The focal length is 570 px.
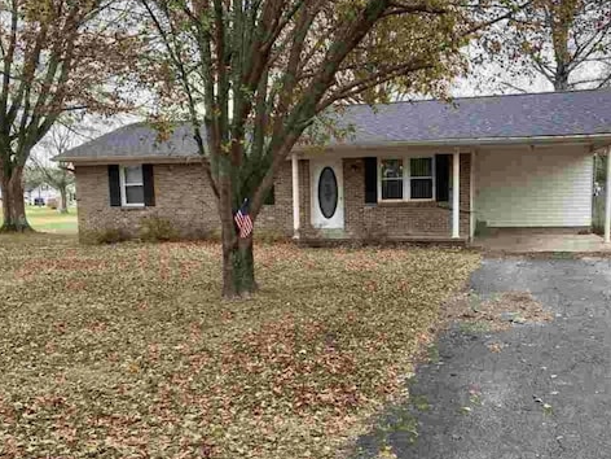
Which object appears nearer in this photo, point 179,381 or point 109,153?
point 179,381

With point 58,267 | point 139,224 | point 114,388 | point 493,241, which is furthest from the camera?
point 139,224

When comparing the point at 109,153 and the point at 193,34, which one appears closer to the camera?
the point at 193,34

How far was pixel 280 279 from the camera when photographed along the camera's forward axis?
950 centimetres

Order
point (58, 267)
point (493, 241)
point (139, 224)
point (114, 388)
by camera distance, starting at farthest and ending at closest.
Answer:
1. point (139, 224)
2. point (493, 241)
3. point (58, 267)
4. point (114, 388)

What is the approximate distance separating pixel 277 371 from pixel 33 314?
13.4ft

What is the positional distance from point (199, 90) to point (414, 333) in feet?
14.4

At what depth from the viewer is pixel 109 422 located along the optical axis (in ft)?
13.1

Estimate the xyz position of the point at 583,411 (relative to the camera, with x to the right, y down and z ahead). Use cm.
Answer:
(194, 127, 388)

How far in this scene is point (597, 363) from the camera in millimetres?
4942

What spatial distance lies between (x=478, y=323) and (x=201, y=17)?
4.78 m

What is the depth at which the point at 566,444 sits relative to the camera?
11.1 ft

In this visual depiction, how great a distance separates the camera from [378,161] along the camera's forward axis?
14498 millimetres

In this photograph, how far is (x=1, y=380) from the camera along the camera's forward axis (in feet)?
16.4

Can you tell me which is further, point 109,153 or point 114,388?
point 109,153

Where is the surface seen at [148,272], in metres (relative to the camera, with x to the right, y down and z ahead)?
(-2.87, 0.80, 10.64)

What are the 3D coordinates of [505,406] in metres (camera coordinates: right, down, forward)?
(1.44, 1.27, 4.03)

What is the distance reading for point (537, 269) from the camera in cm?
1047

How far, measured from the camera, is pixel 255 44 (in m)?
7.39

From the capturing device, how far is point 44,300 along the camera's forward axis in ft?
27.6

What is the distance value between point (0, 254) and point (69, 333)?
897 cm

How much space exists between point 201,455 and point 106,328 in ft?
11.9

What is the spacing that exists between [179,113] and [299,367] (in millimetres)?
4589
